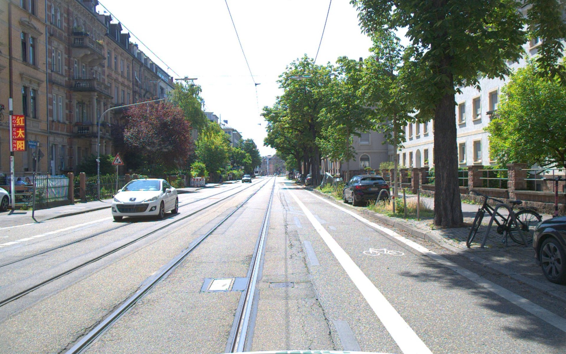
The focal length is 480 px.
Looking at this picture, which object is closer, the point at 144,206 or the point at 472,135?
the point at 144,206

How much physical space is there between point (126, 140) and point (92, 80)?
6.58 m

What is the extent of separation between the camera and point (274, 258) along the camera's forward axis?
8259mm

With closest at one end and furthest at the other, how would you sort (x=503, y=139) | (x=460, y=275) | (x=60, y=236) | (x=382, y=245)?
(x=460, y=275) → (x=382, y=245) → (x=60, y=236) → (x=503, y=139)

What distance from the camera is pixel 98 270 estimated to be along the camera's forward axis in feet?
24.0

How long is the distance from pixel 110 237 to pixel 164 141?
35.5m

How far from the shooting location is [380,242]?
402 inches

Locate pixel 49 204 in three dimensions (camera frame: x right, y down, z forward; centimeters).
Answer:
(-1077, 130, 2150)

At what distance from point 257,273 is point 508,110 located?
702 inches

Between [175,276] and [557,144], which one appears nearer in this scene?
[175,276]

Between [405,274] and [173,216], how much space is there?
36.6 ft

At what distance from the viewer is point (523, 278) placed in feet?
22.1

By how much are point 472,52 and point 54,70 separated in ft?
115

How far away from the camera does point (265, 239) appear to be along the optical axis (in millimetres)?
10427

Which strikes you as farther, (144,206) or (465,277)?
(144,206)

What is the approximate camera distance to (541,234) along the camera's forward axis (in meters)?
6.93

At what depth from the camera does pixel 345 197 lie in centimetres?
2579

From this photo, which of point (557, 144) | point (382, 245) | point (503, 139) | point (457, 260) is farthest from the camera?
point (503, 139)

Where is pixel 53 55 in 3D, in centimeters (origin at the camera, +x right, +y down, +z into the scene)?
(-1856, -896, 3770)

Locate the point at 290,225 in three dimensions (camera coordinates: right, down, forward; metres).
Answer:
(0.07, 1.37, 13.40)

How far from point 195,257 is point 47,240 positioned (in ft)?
15.0

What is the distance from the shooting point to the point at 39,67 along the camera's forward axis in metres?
34.9

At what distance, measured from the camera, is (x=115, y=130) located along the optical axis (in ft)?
150
